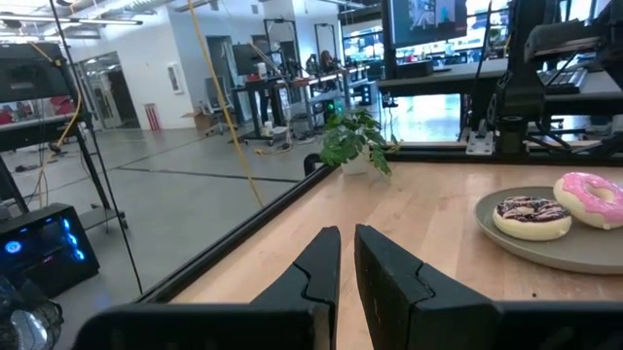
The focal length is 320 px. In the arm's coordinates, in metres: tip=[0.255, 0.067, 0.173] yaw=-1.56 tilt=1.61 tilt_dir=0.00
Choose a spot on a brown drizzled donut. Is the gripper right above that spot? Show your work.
Brown drizzled donut: at (531, 215)
Going straight down, the gripper lands: below the picture
Error right in the picture ~ 0.247 m
Error up in the picture ~ 0.259 m
Picture right, in the arm's axes = (cos(yaw), sin(yaw)) = (cos(-1.56), sin(-1.56)) = (0.011, -1.000)
Picture up, in the arm's axes = (-sin(yaw), cos(yaw)) = (1.000, 0.011)
Move = error right * picture right + error up * picture up = 0.247 * (0.011, -1.000) + 0.259 * (1.000, 0.011) = (0.262, -0.244) m
New position = tip + move = (0.255, 0.067) + (0.262, -0.244) = (0.517, -0.177) m
Length of the move = sqrt(0.262**2 + (-0.244)**2) = 0.358 m
Lined up (within 0.02 m)? 0.358 >= 0.02, so no
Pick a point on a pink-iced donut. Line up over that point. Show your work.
Pink-iced donut: at (594, 196)
Going straight down, the gripper lands: below the picture
Error right in the picture ~ 0.330 m
Error up in the picture ~ 0.268 m
Picture right, in the arm's axes = (cos(yaw), sin(yaw)) = (cos(-1.56), sin(-1.56)) = (0.011, -1.000)
Picture up, in the arm's axes = (-sin(yaw), cos(yaw)) = (1.000, 0.011)
Move = error right * picture right + error up * picture up = 0.330 * (0.011, -1.000) + 0.268 * (1.000, 0.011) = (0.272, -0.327) m
New position = tip + move = (0.255, 0.067) + (0.272, -0.327) = (0.527, -0.260) m
Length of the move = sqrt(0.272**2 + (-0.327)**2) = 0.425 m
Lined up before the move (within 0.02 m)? 0.425 >= 0.02, so no
